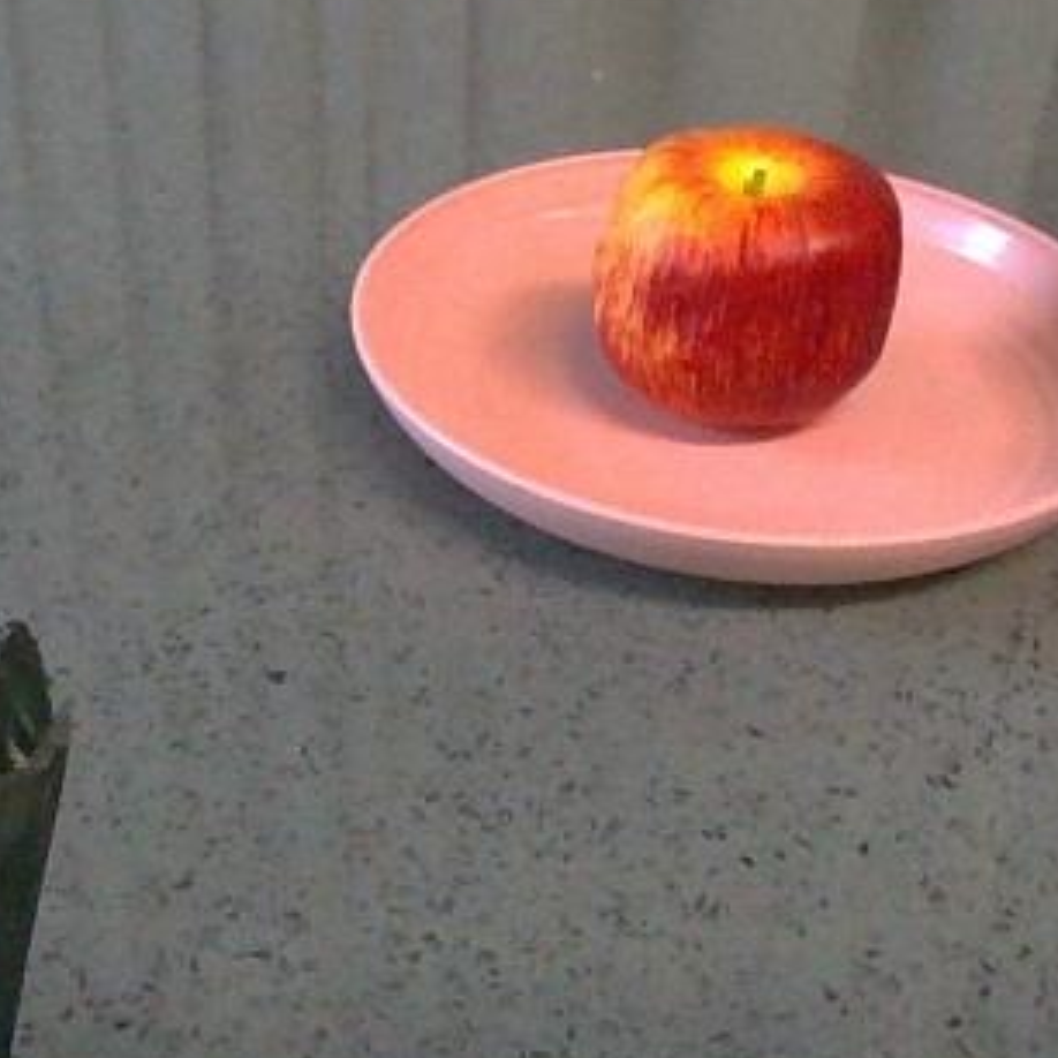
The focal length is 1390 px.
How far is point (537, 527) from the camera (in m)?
0.29
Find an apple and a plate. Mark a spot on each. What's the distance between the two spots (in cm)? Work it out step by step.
Apple: at (752, 236), depth ≈ 29.4 cm
Plate: at (1014, 392), depth ≈ 34.2 cm
Difference across the image ≈ 8.3 cm
Depth difference = 34.2 − 29.4 = 4.8 cm
Straight-line distance = √(difference across the image² + depth difference²) = √(8.3² + 4.8²) = 9.6 cm
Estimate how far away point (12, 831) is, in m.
0.09
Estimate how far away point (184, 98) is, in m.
0.56
